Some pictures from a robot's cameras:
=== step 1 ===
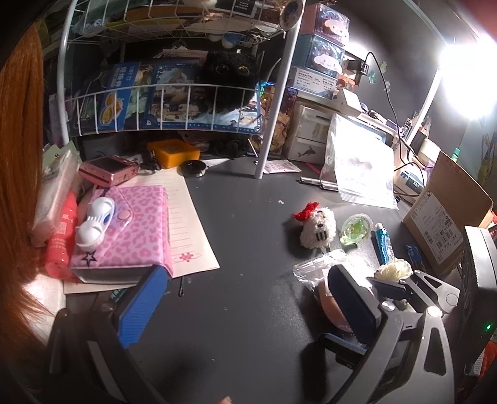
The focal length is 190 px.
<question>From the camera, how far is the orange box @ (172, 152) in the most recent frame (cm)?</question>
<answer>27.7</answer>
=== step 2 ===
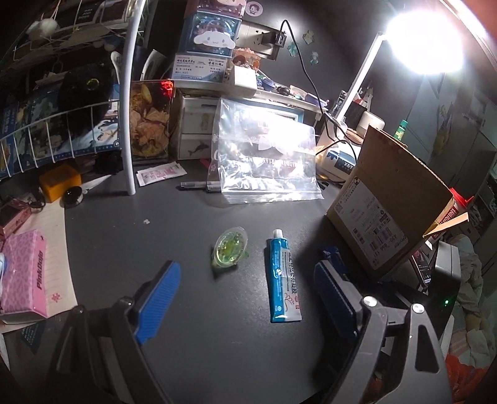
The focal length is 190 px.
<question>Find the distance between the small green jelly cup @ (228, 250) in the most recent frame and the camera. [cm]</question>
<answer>20.7</answer>
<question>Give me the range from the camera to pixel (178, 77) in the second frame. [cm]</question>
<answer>25.3</answer>
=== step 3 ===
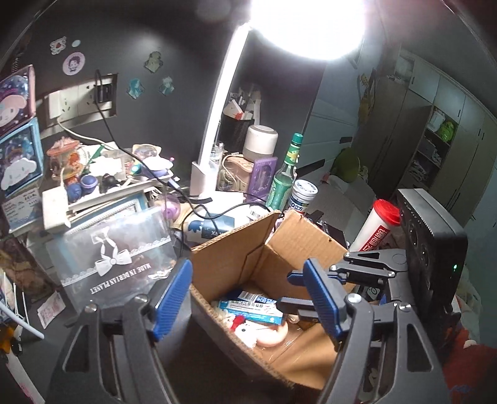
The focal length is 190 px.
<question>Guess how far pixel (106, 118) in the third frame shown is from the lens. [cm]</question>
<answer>30.0</answer>
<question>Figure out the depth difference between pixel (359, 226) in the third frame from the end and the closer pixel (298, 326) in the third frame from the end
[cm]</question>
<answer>8.8</answer>
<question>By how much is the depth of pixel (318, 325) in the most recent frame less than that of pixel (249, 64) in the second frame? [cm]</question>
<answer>5.1</answer>
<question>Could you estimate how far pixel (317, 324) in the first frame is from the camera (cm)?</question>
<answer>14.8</answer>
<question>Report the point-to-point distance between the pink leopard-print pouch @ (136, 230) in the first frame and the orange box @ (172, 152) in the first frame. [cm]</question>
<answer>16.9</answer>
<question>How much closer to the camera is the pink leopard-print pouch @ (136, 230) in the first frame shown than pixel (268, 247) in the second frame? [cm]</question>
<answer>9.9</answer>
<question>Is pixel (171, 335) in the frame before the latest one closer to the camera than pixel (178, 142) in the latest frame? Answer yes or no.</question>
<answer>yes</answer>
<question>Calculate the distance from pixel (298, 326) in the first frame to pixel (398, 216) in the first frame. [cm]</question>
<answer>36.6</answer>
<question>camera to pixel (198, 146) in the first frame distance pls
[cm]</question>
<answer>35.4</answer>
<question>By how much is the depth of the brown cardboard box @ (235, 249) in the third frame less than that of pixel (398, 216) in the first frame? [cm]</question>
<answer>9.5</answer>
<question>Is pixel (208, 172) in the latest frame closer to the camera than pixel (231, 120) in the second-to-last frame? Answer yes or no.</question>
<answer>no</answer>
